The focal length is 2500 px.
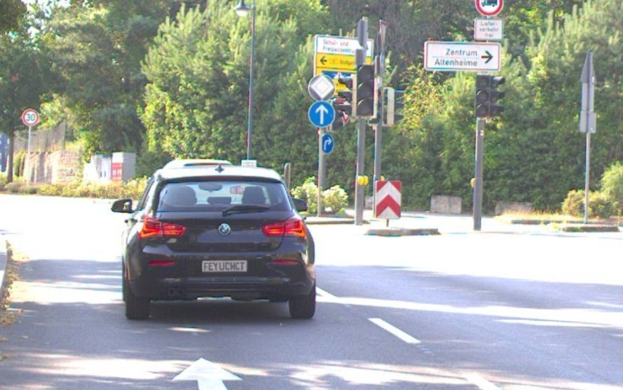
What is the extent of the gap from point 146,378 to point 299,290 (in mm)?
5294

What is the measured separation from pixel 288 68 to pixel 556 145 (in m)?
10.9

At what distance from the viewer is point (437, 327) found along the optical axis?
73.1 ft

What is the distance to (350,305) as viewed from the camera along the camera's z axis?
83.9ft

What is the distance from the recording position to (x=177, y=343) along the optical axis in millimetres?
20283

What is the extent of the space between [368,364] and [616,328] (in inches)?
179

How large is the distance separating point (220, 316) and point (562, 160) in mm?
49145

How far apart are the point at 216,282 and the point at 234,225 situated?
620mm

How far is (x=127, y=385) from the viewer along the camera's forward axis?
55.1 ft

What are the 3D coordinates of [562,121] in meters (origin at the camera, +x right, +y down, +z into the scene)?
(7.32, -2.14, 72.69)

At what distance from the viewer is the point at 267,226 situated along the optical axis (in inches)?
891

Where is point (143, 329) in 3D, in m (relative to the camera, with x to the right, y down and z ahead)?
(-1.47, 1.17, 21.96)

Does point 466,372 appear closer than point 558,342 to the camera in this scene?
Yes

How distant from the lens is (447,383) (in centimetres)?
1700

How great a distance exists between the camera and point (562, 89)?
72384mm

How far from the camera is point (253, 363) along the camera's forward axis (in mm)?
18726

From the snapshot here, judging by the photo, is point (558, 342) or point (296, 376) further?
point (558, 342)

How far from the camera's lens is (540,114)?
7307 cm

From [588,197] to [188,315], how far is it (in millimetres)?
38256

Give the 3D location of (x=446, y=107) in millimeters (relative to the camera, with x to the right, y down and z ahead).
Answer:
(4158, -2691, 77019)
